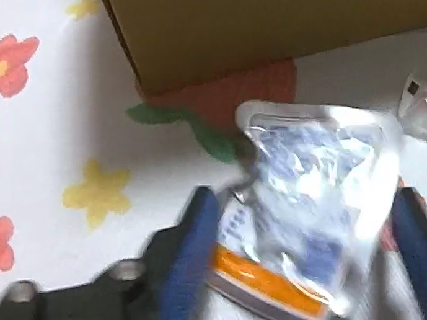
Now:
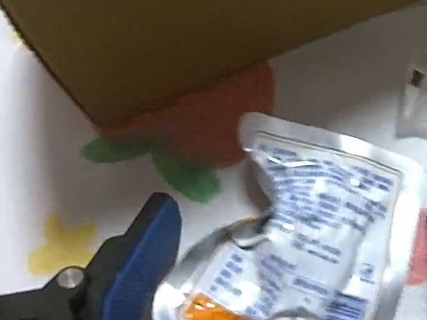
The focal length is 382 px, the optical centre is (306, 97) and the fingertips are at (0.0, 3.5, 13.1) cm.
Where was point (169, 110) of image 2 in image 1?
[207, 89]
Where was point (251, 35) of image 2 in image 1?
[283, 36]
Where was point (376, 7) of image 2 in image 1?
[388, 28]
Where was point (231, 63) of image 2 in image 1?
[264, 57]
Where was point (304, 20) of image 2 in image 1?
[328, 30]
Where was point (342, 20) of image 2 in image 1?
[358, 35]
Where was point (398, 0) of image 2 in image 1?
[407, 24]
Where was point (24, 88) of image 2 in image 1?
[77, 54]
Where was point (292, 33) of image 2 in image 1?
[316, 39]
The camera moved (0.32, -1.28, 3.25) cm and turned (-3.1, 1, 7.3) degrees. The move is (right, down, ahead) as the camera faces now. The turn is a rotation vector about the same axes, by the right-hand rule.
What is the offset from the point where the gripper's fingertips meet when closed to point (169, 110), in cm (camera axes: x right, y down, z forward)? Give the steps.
Match in image 1: (207, 89)
Lens distortion: too large to triangulate
Depth ~ 14.3 cm
Right of the camera ~ -5.4 cm
Down from the camera ~ 0.5 cm
Offset = (right, down, depth) - fingertips = (-5.4, 0.5, 14.3) - (0.0, 3.5, 13.1) = (-5.4, -3.0, 1.2) cm
Between the fingers? no
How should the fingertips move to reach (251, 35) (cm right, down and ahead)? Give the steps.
Match in image 1: (283, 36)
Lens distortion: small
With the camera's turn undone = (283, 36) rotated by (3.1, -1, -7.3) degrees = (267, 18)
Parallax in y = 18 - 35 = -17 px
Pixels from centre = 18 - 97 = -79 px
Depth = (focal length * move down - pixels from centre * move ahead) / parallax = (382 * (-1.28) - (-79) * 3.25) / (-17) = (-488.96 - (-256.75)) / (-17) = -232.21 / (-17) = 13.7 cm
Right of the camera = (x - centre x) * depth / focal length = (251 - 306) * 13.7 / 382 = -2.0 cm
Down from the camera = (y - centre y) * depth / focal length = (35 - 97) * 13.7 / 382 = -2.2 cm
Offset = (right, down, depth) - fingertips = (-2.0, -2.2, 13.7) - (0.0, 3.5, 13.1) = (-2.0, -5.7, 0.6) cm
Between the fingers? no
